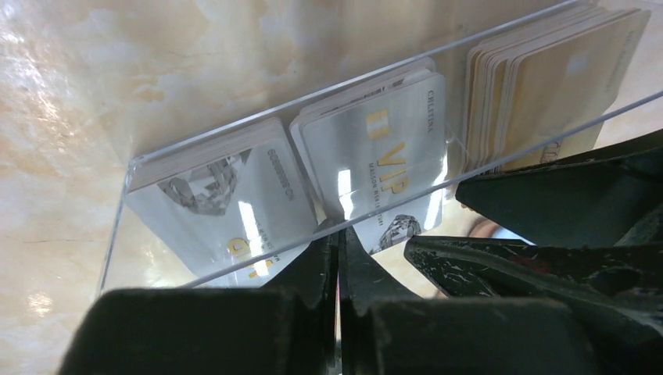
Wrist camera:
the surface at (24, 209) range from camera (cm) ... 11.5
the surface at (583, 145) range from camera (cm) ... 15.2
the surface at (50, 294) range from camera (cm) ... 14.3
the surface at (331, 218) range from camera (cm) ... 14.1
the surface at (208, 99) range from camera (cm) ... 11.2
